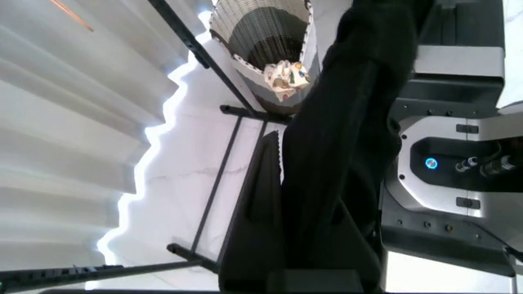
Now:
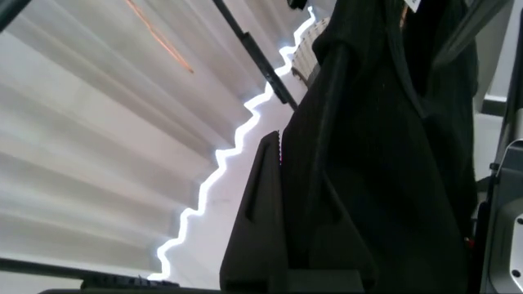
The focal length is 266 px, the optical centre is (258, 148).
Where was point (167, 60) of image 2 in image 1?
[67, 31]
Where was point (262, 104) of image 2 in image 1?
[188, 74]
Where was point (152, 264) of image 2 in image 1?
[93, 258]
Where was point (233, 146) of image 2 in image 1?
[163, 121]
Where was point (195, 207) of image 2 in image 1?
[133, 191]
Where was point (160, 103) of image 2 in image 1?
[68, 81]
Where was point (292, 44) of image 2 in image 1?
[210, 7]
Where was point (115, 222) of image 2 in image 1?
[38, 222]
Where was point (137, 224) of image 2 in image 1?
[67, 219]
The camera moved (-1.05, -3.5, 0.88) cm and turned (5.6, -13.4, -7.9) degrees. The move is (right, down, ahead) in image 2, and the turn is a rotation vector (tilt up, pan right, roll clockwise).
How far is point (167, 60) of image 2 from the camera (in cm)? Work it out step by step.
Match in image 1: (67, 31)
Lens distortion: small
Corrected for the turn = (67, 31) rotated by (-5.6, 13.4, 7.9) degrees = (167, 55)
Shift in y = 55 − 60 = -5 px, too small to triangulate
Depth by eye ≈ 123.7 cm
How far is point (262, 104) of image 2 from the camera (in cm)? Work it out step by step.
Match in image 1: (188, 74)
Lens distortion: small
Corrected for the turn = (188, 74) rotated by (-5.6, 13.4, 7.9) degrees = (261, 99)
Shift in y = 99 − 104 = -5 px, too small to triangulate
Depth by eye ≈ 161.9 cm
